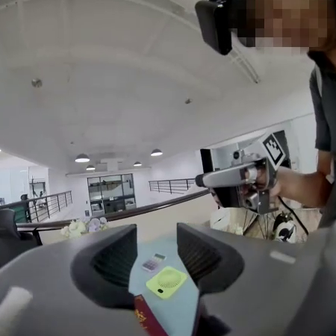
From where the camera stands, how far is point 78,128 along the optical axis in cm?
317.9

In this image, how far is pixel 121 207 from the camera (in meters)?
6.914

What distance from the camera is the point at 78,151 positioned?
4.466 m

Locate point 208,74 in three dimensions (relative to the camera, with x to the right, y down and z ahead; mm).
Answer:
(1125, -2439, 2416)

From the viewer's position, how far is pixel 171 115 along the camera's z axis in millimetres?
4186

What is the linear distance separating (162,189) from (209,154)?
3.530m

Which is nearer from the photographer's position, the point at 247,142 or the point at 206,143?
the point at 206,143

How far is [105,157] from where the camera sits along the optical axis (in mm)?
6193

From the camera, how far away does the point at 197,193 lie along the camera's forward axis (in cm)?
129.5

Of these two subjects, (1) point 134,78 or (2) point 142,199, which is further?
(2) point 142,199

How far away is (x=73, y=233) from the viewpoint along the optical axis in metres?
0.456

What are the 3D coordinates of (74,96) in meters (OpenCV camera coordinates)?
(-2.327, -1.879, 2.033)

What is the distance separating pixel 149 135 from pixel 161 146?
3.801 ft

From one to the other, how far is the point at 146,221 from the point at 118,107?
11.496 feet

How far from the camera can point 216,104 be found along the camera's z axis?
3.578 metres

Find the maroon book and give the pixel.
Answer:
(153, 324)

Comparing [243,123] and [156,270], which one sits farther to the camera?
[243,123]

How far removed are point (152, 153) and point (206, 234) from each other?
4863 mm
